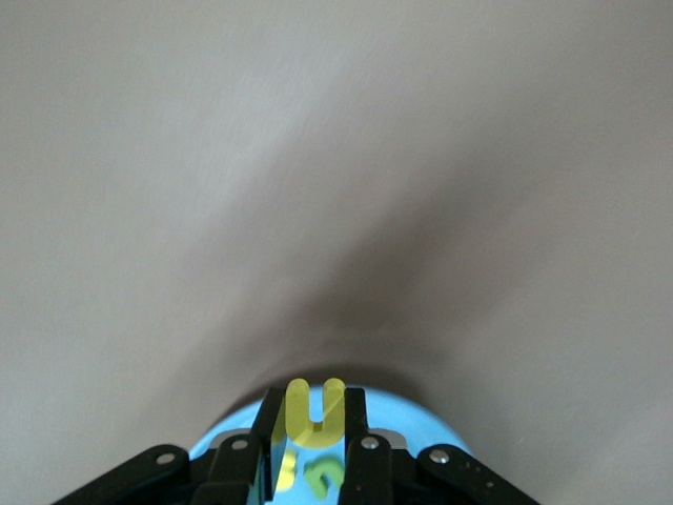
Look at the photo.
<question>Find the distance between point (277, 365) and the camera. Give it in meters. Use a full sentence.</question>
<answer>The distance from the camera to point (277, 365) is 0.245 meters.</answer>
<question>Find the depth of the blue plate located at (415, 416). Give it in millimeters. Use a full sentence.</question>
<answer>From the viewpoint of this photo, the blue plate located at (415, 416) is 230 millimeters away.</answer>
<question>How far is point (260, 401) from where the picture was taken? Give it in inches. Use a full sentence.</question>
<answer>Measured from the camera, point (260, 401) is 9.1 inches away.</answer>
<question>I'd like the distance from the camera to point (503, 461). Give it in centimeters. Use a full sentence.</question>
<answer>Measured from the camera, point (503, 461) is 27.2 centimeters away.</answer>
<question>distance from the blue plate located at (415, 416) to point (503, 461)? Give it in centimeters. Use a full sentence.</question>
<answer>The Euclidean distance from the blue plate located at (415, 416) to point (503, 461) measures 9.2 centimeters.</answer>
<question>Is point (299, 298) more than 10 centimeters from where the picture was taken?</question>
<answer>yes</answer>
